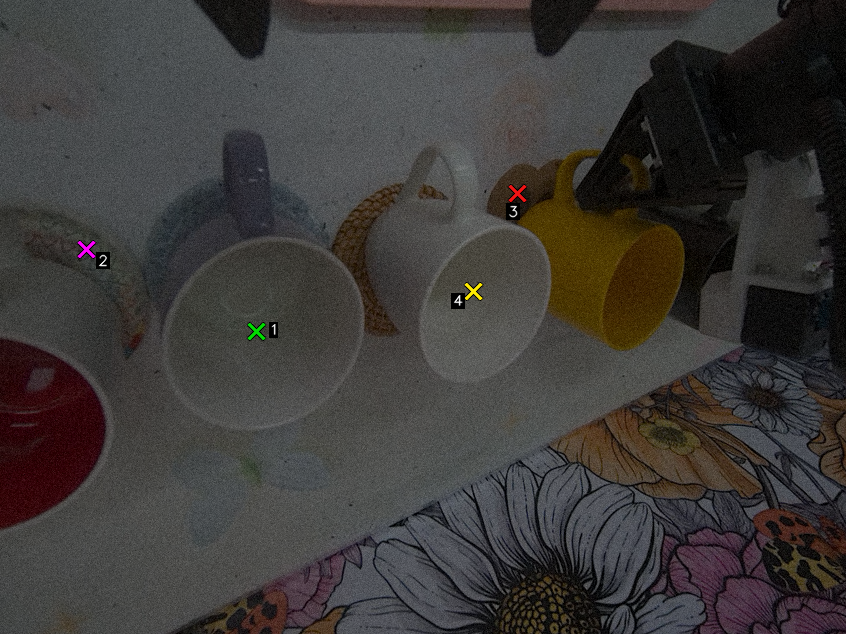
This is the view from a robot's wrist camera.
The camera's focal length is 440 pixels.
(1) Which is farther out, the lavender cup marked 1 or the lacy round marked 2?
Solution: I'd go with the lavender cup.
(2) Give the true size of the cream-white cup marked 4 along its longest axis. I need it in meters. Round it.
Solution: My estimate is 0.11 m.
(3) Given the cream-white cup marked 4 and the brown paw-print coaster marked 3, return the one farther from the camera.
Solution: The more distant is the brown paw-print coaster.
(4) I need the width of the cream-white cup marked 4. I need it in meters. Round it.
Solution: 0.08 m
